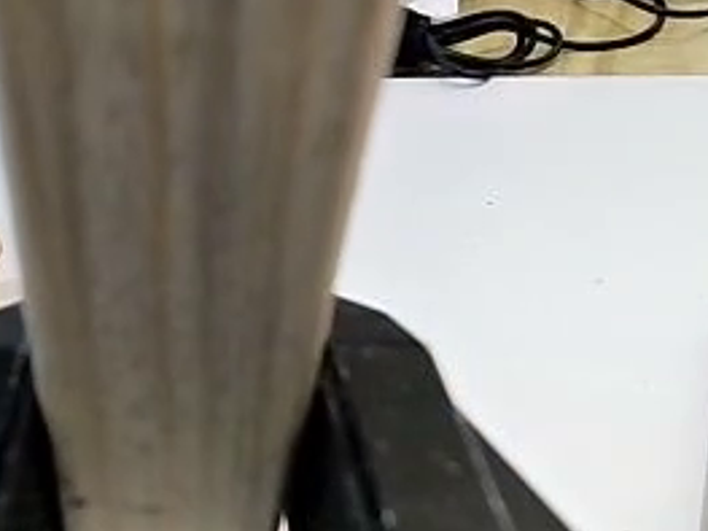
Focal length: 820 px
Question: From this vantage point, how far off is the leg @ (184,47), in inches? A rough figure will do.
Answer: 2 in

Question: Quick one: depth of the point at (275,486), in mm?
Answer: 76 mm

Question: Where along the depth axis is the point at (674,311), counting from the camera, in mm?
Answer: 324 mm

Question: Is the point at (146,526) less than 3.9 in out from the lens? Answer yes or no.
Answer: yes

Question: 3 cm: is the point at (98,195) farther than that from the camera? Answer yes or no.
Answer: yes

